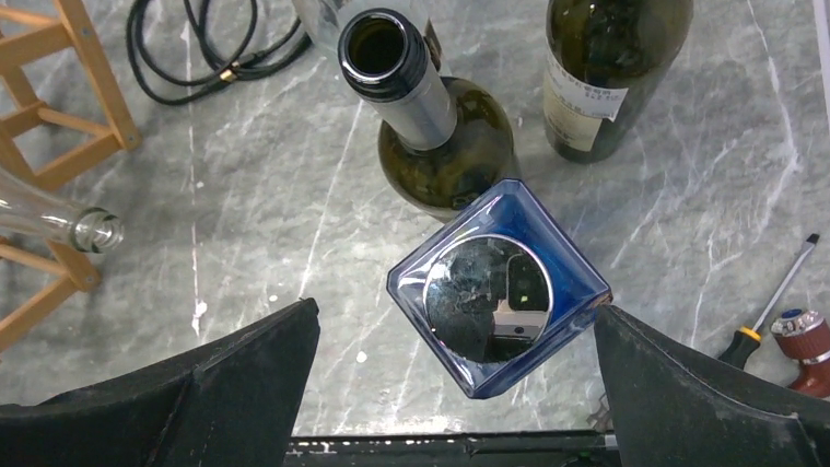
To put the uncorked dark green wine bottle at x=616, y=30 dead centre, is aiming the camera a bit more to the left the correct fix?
no
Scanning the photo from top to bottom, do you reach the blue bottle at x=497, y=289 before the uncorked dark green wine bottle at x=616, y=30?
no
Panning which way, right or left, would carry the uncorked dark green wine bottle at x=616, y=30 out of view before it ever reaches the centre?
left
